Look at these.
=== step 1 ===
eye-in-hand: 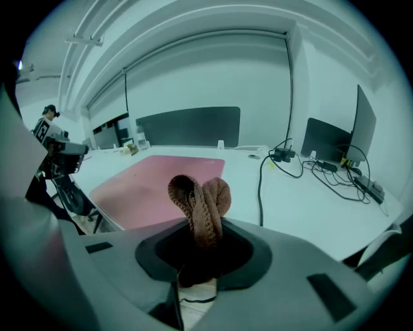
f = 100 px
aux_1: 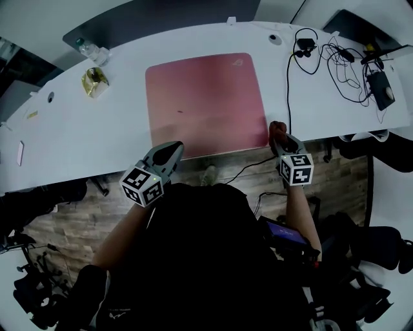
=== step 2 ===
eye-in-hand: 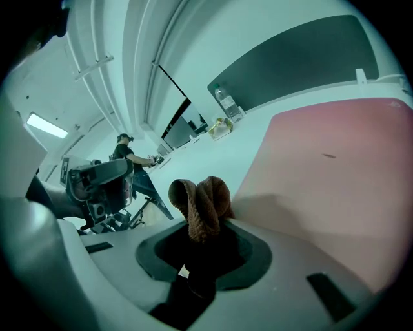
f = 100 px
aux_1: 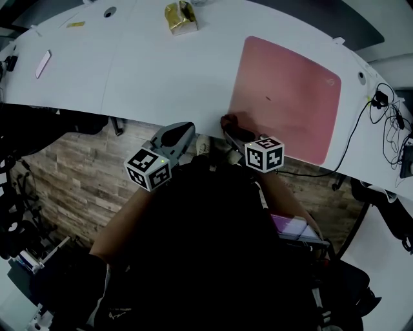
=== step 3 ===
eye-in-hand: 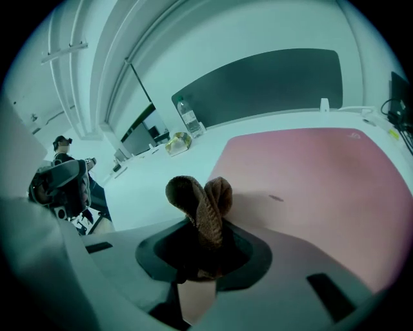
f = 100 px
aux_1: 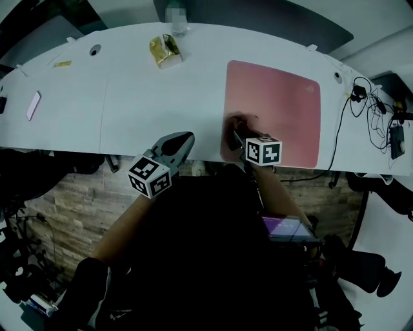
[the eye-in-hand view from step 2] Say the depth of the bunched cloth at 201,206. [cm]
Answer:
8.6
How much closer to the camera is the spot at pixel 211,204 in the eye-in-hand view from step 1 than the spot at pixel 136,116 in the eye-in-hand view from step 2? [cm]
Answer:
165.0
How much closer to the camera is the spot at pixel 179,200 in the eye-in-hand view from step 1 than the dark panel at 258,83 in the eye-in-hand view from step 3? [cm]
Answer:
19.0
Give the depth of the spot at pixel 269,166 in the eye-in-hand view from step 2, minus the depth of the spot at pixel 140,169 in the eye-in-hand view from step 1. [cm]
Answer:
-24.4
